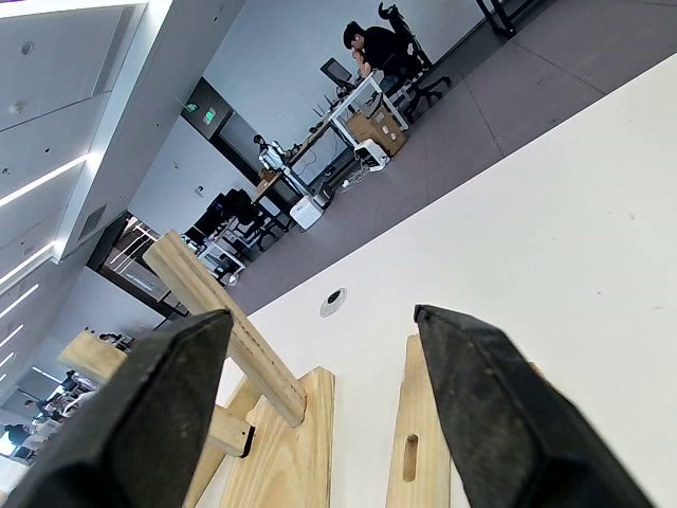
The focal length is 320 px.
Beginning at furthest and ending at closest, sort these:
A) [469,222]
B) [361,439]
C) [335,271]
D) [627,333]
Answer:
[335,271], [469,222], [361,439], [627,333]

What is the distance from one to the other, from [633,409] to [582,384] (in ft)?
0.095

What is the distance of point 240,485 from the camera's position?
35.6cm

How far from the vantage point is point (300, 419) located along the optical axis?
0.341m

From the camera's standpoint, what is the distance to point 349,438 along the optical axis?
1.010 feet

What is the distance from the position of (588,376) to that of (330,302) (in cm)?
38.7

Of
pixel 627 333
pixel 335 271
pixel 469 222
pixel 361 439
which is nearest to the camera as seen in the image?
pixel 627 333

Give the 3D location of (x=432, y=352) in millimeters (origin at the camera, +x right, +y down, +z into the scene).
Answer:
(28, 20, 91)

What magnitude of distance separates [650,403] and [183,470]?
0.237 metres

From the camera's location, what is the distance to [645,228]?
0.804ft

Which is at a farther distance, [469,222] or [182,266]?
[469,222]

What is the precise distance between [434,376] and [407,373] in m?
0.210

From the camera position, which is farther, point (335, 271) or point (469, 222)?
point (335, 271)

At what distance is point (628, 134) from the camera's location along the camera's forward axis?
1.026 feet

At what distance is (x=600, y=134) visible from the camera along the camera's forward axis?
0.338 meters

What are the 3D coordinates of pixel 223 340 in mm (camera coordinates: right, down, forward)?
(-32, 17, 93)

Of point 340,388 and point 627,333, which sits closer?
point 627,333

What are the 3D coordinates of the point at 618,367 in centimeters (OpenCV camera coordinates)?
(17.8, 5.3, 19.9)

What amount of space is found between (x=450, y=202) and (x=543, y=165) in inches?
4.78

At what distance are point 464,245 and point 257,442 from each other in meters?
0.345

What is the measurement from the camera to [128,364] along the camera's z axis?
0.066 meters

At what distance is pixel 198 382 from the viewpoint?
0.255 feet

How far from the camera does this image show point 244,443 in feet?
1.228
